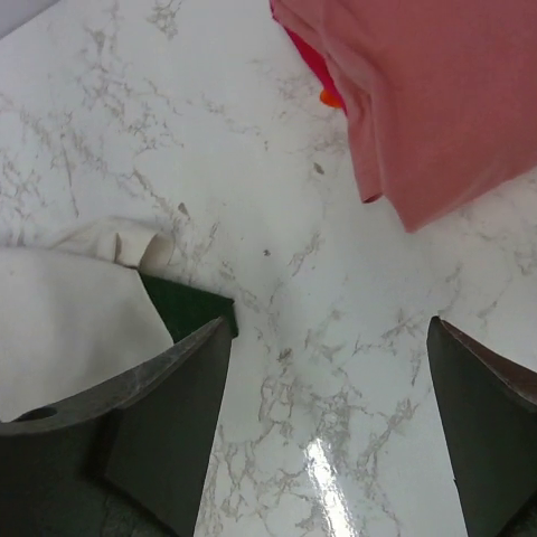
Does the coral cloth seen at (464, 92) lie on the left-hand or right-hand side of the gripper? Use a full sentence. To reach the coral cloth seen at (464, 92), the hand has to go right.
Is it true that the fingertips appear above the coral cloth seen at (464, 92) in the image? No.
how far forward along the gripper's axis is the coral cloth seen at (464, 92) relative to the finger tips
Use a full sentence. Along the tool axis, the coral cloth seen at (464, 92) sits beyond the tool tip by 5.5 in.
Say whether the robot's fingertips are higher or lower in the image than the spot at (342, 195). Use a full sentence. In the image, the robot's fingertips appear lower than the spot at (342, 195).
